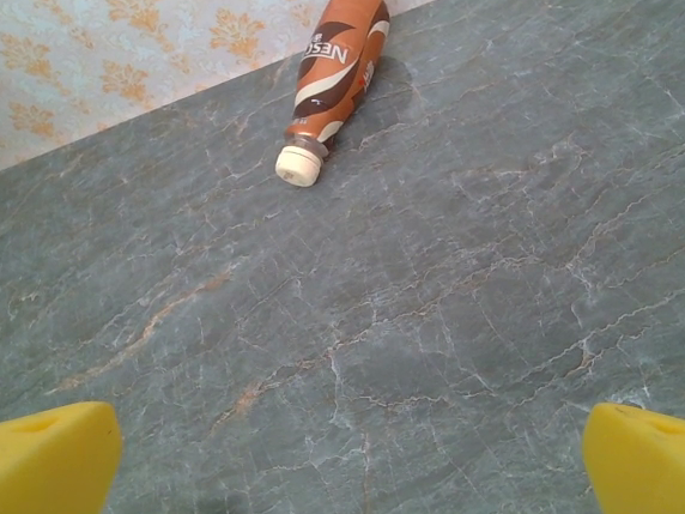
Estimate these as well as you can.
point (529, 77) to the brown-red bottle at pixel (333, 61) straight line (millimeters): 144
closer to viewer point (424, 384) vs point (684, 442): point (684, 442)
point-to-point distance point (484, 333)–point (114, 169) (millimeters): 421
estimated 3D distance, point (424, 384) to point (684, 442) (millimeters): 186
